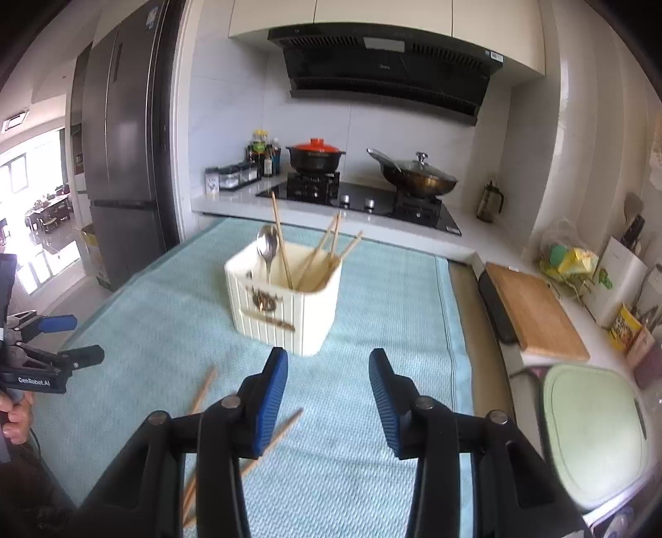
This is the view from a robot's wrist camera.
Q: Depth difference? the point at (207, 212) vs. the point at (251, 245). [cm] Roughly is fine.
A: approx. 45 cm
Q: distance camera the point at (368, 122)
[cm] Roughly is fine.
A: approx. 104 cm
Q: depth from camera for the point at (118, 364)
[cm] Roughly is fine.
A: approx. 31 cm
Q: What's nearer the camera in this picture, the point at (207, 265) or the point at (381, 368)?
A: the point at (381, 368)
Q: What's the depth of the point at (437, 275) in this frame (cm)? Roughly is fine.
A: approx. 63 cm
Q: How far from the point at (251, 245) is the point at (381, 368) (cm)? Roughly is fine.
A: approx. 37 cm
